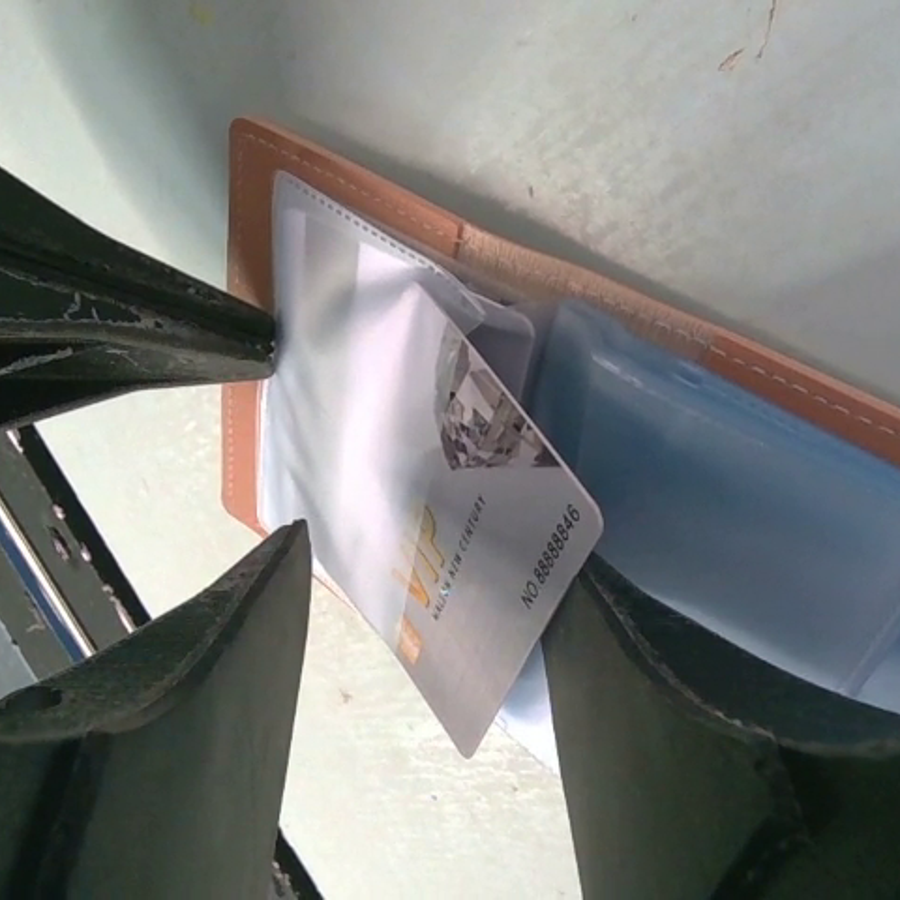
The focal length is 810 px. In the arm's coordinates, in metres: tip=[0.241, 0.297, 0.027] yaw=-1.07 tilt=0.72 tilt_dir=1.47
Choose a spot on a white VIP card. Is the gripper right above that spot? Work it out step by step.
White VIP card: at (422, 477)
Going straight down, the gripper lands at: (426, 539)
Gap right in the picture ≈ -0.001 m
Gap up in the picture ≈ 0.012 m
Picture right, in the arm's axes = (cos(yaw), sin(yaw)) = (cos(-1.07), sin(-1.07)) = (0.480, -0.877)
Picture up, in the arm's axes = (-sin(yaw), cos(yaw)) = (0.877, 0.480)
Move = gap right × picture right + gap up × picture up = -0.001 × (0.480, -0.877) + 0.012 × (0.877, 0.480) = (0.010, 0.007) m
Target = tip + move = (0.241, 0.297) + (0.010, 0.007) = (0.251, 0.304) m
Length of the move = √(0.010² + 0.007²) = 0.012 m
Lined up (within 0.02 m)? 0.012 < 0.02, so yes
